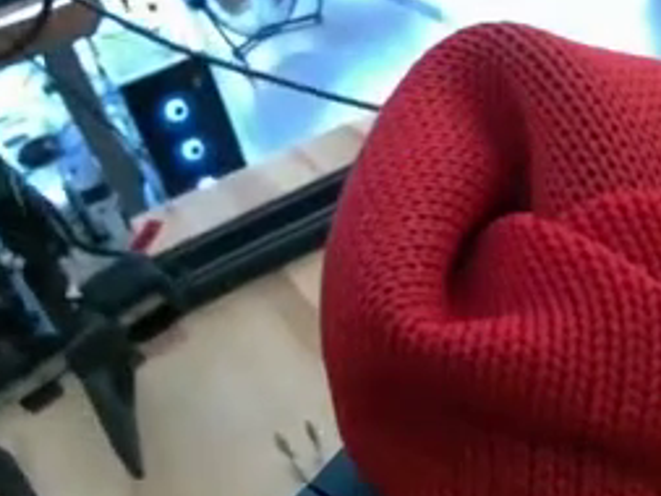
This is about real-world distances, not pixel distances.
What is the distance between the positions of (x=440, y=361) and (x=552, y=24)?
3.074m

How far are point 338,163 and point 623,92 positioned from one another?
0.725m

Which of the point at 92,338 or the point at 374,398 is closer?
the point at 374,398

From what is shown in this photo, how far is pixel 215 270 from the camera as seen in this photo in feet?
2.287

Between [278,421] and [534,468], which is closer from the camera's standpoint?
[534,468]

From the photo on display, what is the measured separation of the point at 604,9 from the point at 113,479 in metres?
2.790

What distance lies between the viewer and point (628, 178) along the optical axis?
0.068 m

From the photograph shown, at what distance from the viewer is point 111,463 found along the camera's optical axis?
577 millimetres

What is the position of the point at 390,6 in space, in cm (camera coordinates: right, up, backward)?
(25.2, 97.2, -345.1)

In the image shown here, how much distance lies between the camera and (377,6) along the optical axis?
137.25 inches

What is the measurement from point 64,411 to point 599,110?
615 mm

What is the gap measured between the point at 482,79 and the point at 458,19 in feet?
10.680

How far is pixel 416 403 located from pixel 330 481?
0.015m

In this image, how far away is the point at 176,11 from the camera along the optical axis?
11.416 ft

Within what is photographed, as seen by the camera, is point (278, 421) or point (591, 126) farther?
point (278, 421)

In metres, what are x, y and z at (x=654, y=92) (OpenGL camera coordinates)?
(0.028, 0.014, -0.071)

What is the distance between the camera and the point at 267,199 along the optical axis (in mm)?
769

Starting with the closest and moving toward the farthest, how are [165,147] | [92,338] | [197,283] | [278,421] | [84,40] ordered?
[92,338], [278,421], [197,283], [84,40], [165,147]

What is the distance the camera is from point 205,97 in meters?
2.277

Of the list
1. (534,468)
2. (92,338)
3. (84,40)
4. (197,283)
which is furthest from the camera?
(84,40)

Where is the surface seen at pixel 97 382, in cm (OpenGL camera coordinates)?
(-11.7, -6.9, -45.1)

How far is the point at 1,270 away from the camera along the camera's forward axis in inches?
17.12

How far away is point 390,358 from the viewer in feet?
0.223
